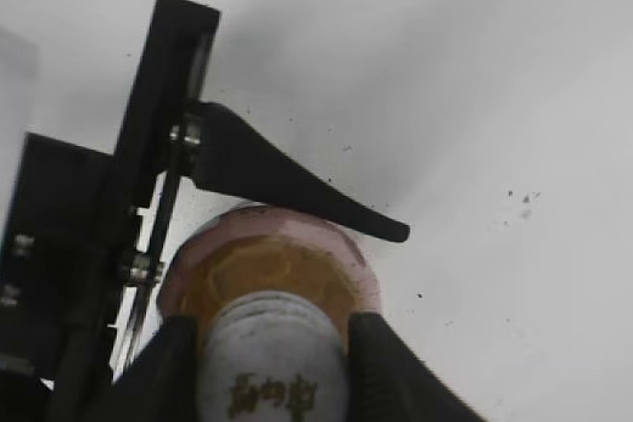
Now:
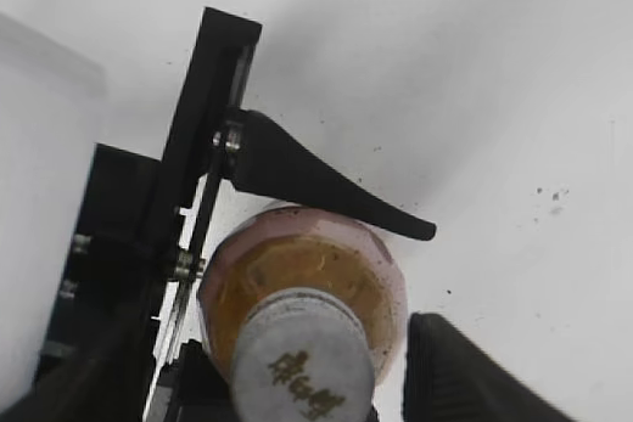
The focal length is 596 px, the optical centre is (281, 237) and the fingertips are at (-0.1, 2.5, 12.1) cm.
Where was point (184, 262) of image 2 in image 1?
[141, 265]
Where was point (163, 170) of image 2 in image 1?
[116, 166]
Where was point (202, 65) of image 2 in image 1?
[156, 53]
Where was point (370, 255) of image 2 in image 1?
[342, 258]
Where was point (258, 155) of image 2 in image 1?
[221, 151]
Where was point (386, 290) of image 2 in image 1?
[360, 294]
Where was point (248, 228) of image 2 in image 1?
[212, 228]
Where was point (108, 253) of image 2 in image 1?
[56, 256]
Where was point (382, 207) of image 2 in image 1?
[354, 207]
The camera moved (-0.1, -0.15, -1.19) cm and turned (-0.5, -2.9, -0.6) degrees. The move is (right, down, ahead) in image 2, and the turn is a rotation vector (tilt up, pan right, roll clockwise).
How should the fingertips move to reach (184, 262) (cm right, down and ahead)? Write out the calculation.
Same point in image 1: (141, 265)
Lens distortion: small
Without the rotation = (141, 265) rotated by (0.5, 2.9, 0.6) degrees = (172, 258)
Parallax in x = 172 − 184 = -12 px
Pixels from centre = 172 − 281 = -109 px
Depth = (focal length × move right − pixels from centre × move ahead) / parallax = (596 × (-0.1) − (-109) × (-1.19)) / (-12) = (-59.6 − 129.71) / (-12) = -189.31 / (-12) = 15.8 cm
Right of the camera = (x − centre x) × depth / focal length = (184 − 281) × 15.8 / 596 = -2.6 cm
Down from the camera = (y − centre y) × depth / focal length = (262 − 237) × 15.8 / 596 = 0.7 cm
From the fingertips = (right, down, depth) − fingertips = (-2.6, 0.7, 15.8) − (-0.1, 2.5, 12.1) = (-2.5, -1.8, 3.7) cm
Between the fingers? no
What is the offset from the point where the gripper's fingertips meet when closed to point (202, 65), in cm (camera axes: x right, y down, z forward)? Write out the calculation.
Same point in image 1: (156, 53)
Lens distortion: small
Without the rotation = (156, 53) rotated by (0.5, 2.9, 0.6) degrees = (189, 48)
Parallax in y = 48 − 65 = -17 px
Pixels from centre = 48 − 237 = -189 px
Depth = (focal length × move down − pixels from centre × move ahead) / parallax = (596 × (-0.15) − (-189) × (-1.19)) / (-17) = (-89.4 − 224.91) / (-17) = -314.31 / (-17) = 18.5 cm
Right of the camera = (x − centre x) × depth / focal length = (202 − 281) × 18.5 / 596 = -2.5 cm
Down from the camera = (y − centre y) × depth / focal length = (65 − 237) × 18.5 / 596 = -5.3 cm
From the fingertips = (right, down, depth) − fingertips = (-2.5, -5.3, 18.5) − (-0.1, 2.5, 12.1) = (-2.4, -7.8, 6.4) cm
Between the fingers? no
